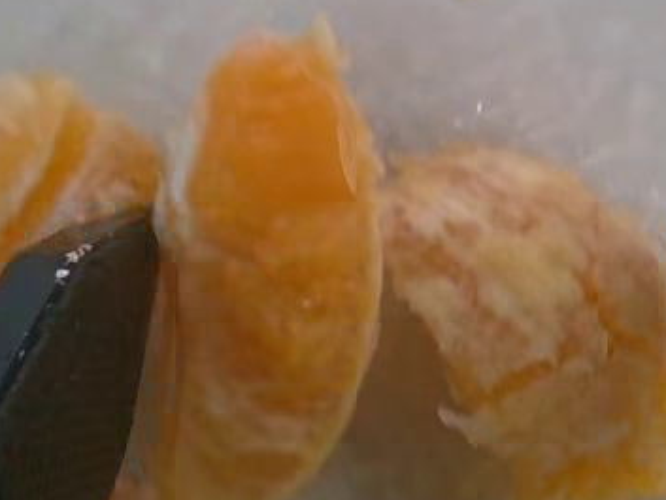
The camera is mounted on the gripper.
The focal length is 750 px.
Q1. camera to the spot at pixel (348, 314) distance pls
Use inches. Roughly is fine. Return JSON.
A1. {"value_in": 3}

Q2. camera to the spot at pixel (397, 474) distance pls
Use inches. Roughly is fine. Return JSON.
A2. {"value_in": 4}

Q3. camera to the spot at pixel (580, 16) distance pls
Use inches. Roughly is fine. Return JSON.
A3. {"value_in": 5}

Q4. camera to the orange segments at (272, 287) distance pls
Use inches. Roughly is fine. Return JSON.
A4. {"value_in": 3}

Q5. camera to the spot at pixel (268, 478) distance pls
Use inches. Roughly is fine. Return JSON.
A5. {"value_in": 4}

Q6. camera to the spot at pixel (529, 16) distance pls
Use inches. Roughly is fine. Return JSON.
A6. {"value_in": 5}

